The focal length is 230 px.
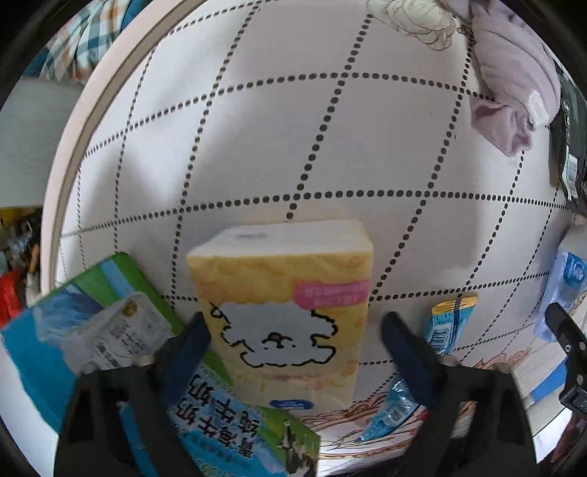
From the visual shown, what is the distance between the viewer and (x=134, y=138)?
4.10 inches

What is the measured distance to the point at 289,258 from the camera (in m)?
0.08

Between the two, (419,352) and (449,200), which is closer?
(419,352)

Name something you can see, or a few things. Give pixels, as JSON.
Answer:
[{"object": "dotted-grid tablecloth", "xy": [256, 147]}, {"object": "yellow tissue pack", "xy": [286, 312]}]

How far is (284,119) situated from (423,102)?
0.232 feet

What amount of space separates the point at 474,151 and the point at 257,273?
0.415 ft

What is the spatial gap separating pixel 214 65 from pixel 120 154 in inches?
3.40

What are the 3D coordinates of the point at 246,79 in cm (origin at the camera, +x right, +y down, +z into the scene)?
(-2.4, -8.6, 8.7)

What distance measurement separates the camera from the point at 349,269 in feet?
0.25

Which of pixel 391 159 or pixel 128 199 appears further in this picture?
pixel 128 199

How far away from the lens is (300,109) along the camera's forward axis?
9.2cm

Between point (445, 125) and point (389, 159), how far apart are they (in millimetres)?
38

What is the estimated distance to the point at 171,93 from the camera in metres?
0.09

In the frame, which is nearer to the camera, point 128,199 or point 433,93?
point 433,93

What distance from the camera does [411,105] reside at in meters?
0.08

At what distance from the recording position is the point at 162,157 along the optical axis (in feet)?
0.36

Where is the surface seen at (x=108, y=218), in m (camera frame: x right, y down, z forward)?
(-0.145, -0.025, 0.130)

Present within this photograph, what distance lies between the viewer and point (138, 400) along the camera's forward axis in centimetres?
4.4
